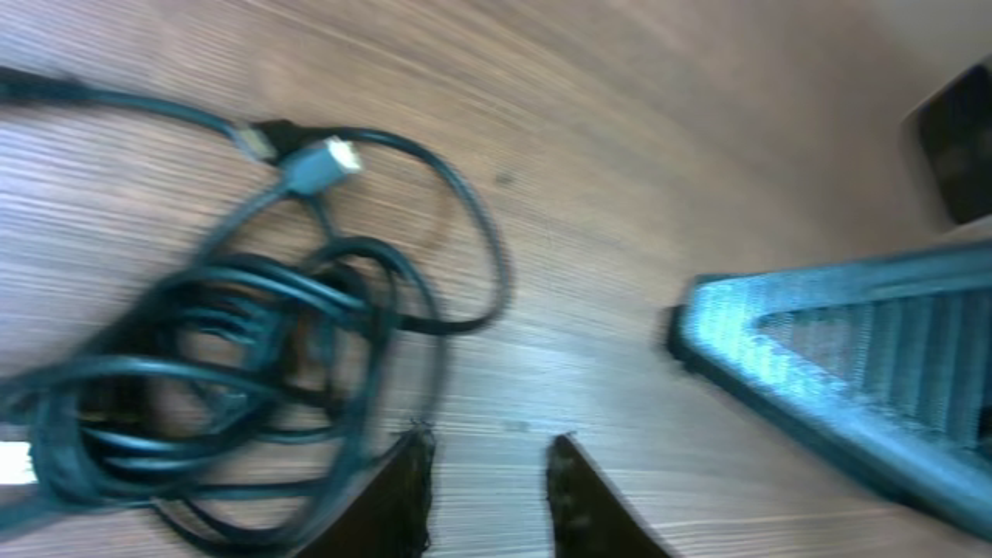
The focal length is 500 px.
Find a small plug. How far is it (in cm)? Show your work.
Location: (321, 163)
Edge pixels: (281, 185), (353, 149)
Apparent span = √((353 − 281)² + (185 − 149)²) = 80 px
Actual span ≈ 3.1 cm
Distance = focal length × actual span / apparent span = 500 × 3.1 / 80 = 19.4 cm
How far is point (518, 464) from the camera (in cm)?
27.1
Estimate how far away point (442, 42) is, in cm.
25.1
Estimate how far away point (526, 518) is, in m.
0.273
